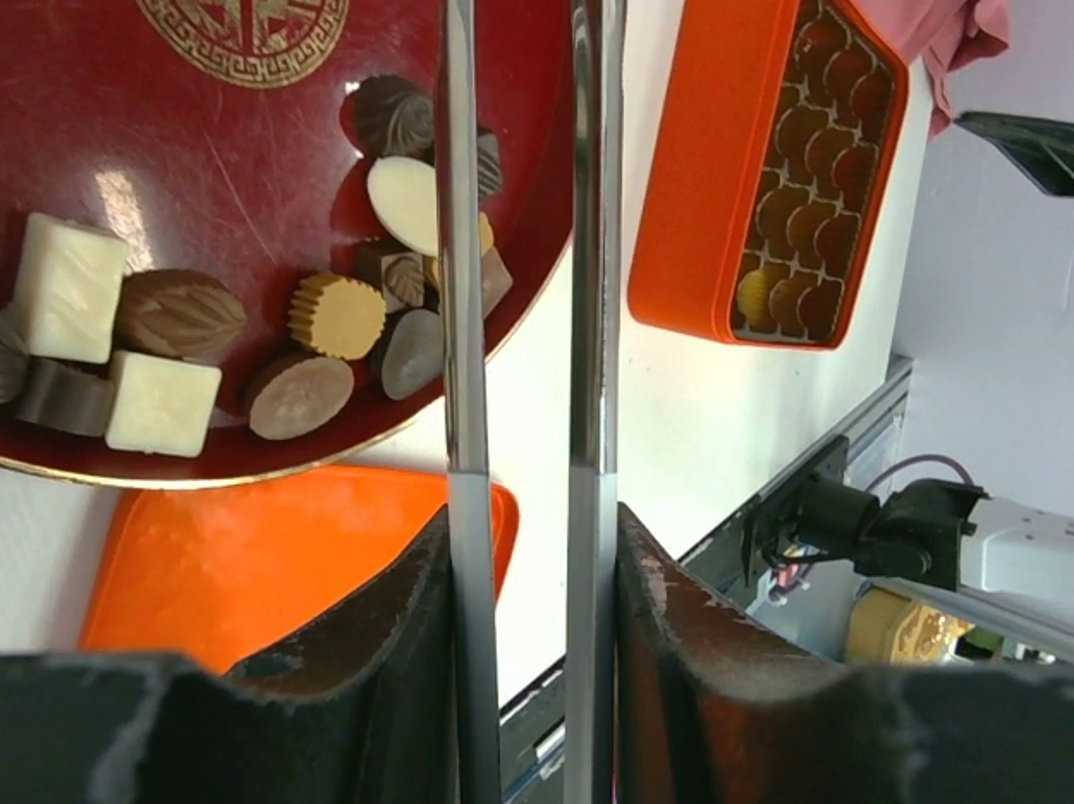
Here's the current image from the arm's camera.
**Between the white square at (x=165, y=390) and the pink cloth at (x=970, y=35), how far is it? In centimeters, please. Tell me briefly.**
roughly 71.8 centimeters

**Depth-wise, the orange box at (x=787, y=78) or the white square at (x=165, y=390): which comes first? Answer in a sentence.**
The white square is nearer.

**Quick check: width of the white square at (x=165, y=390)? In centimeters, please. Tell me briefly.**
Something like 2.6 centimeters.

